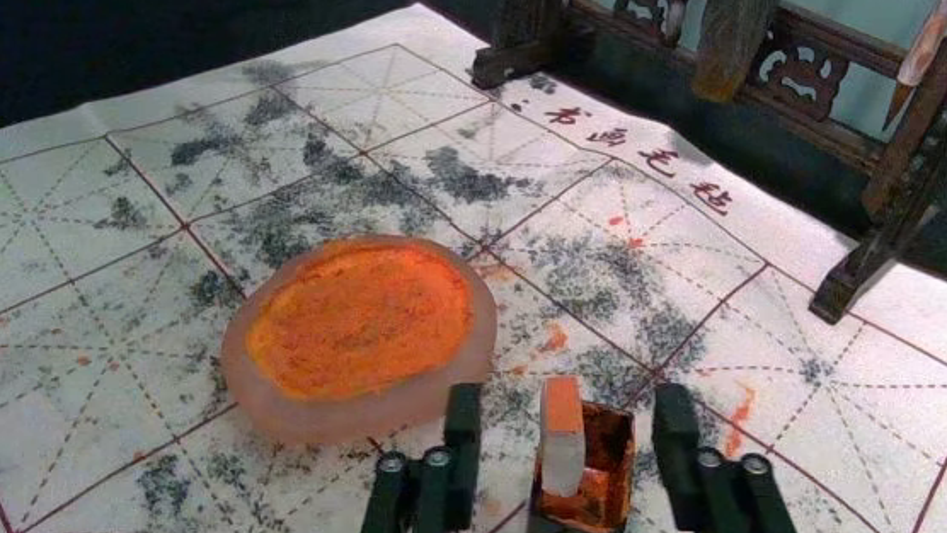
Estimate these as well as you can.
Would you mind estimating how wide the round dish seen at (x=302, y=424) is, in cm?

10.3cm

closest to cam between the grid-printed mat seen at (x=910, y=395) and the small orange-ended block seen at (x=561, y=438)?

The small orange-ended block

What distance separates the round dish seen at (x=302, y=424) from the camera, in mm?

231mm

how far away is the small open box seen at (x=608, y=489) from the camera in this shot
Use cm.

20.9cm

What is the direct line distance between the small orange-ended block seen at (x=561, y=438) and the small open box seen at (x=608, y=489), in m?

0.075m

